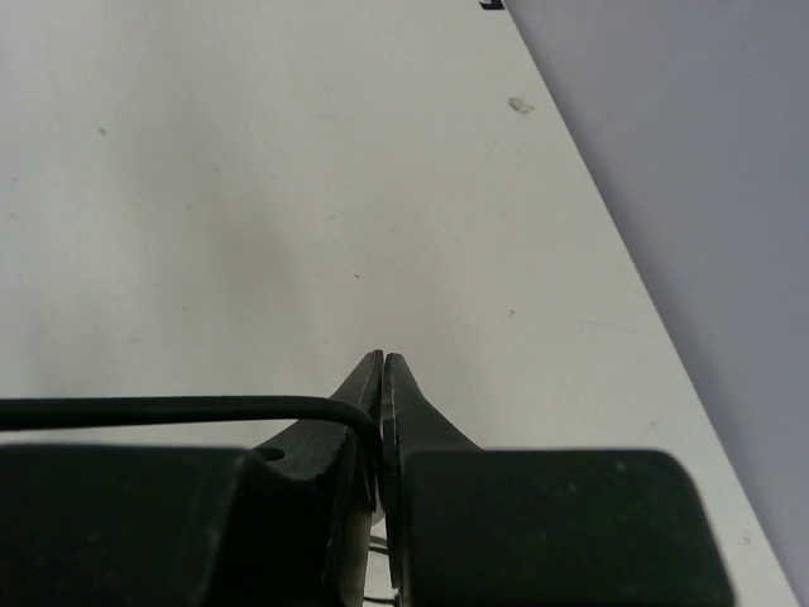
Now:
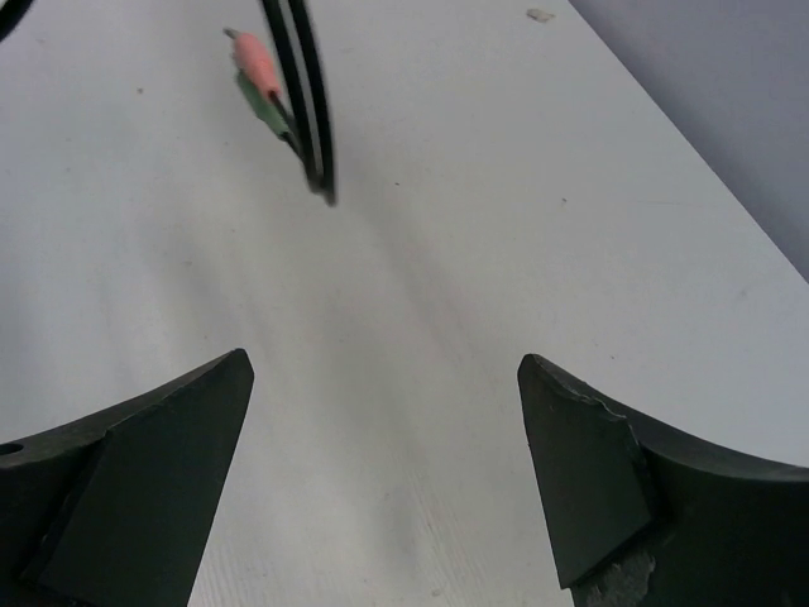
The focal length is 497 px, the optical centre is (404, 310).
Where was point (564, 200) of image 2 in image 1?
[512, 312]
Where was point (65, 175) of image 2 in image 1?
[8, 222]
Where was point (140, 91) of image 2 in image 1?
[102, 133]
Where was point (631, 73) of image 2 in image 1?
[595, 181]
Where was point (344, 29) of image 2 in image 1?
[327, 91]
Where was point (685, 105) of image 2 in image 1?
[637, 228]
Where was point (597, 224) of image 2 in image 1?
[538, 341]
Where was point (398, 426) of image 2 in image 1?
hidden
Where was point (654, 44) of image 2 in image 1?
[619, 164]
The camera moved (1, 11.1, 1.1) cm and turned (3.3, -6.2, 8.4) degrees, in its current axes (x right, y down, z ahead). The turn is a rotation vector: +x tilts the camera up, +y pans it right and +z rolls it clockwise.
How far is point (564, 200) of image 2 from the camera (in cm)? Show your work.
Match in image 1: (512, 312)
Lens distortion: small
Without the rotation = (512, 312) rotated by (-3.3, 6.2, -8.4) degrees = (571, 321)
Shift in y = 321 - 200 = 121 px
Pixels from centre = 321 - 310 = 11 px
Depth = (focal length · move down - pixels from centre · move ahead) / shift = (497 · 11.1 - 11 · 1.1) / 121 = (5516.7 - 12.1) / 121 = 5504.6 / 121 = 45.5 cm
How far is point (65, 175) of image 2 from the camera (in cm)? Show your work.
Match in image 1: (8, 222)
Lens distortion: small
Without the rotation = (8, 222) rotated by (-3.3, 6.2, -8.4) degrees = (85, 307)
Shift in y = 307 - 175 = 132 px
Pixels from centre = 307 - 310 = -3 px
Depth = (focal length · move down - pixels from centre · move ahead) / shift = (497 · 11.1 - (-3) · 1.1) / 132 = (5516.7 - (-3.3)) / 132 = 5520 / 132 = 41.8 cm
